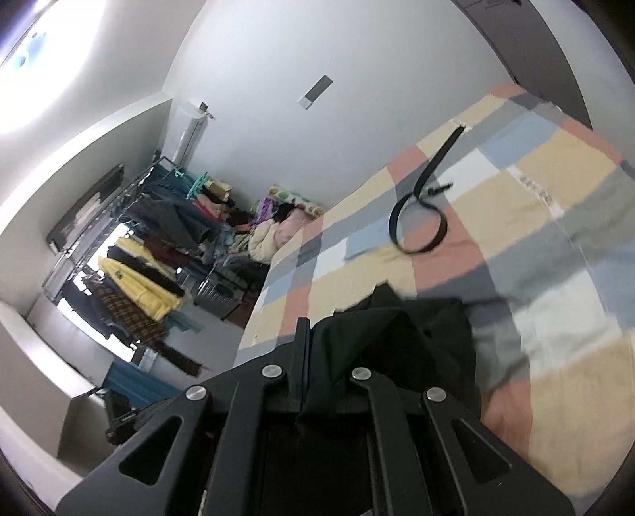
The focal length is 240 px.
Query: How far does the clothes rack at (131, 246) lie from the point of view of this shot?
Result: 1.41m
